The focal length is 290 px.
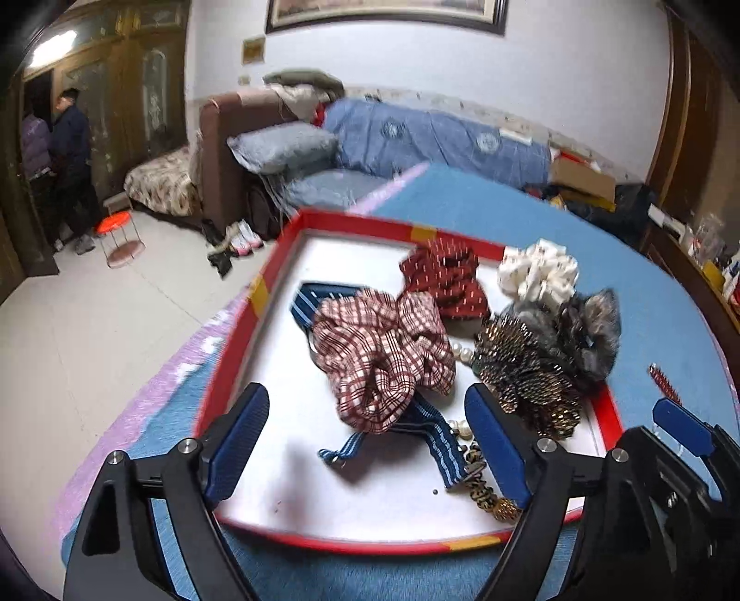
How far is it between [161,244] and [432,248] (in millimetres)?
2118

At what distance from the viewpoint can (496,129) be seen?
1.336m

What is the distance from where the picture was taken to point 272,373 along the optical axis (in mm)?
161

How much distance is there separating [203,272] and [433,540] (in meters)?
1.705

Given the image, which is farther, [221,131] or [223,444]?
[221,131]

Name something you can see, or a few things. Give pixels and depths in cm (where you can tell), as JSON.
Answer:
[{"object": "plaid scrunchie", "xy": [384, 356], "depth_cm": 12.5}, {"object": "navy striped band", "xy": [439, 444]}]

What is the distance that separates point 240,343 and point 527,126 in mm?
1984

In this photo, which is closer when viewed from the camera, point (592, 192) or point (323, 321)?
point (323, 321)

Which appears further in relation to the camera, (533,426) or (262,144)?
(262,144)

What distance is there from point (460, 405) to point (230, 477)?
0.138 m

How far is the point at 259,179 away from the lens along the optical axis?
4.696 ft

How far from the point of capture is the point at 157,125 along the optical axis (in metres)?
2.062

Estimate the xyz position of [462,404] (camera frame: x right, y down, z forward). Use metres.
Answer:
(0.059, 0.059, 0.163)

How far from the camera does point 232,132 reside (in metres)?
1.232

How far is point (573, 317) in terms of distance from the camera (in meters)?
0.170

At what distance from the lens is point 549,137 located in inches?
50.58

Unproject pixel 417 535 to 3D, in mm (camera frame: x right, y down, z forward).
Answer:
(24, 111, 105)

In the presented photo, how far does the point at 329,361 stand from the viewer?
13.6cm
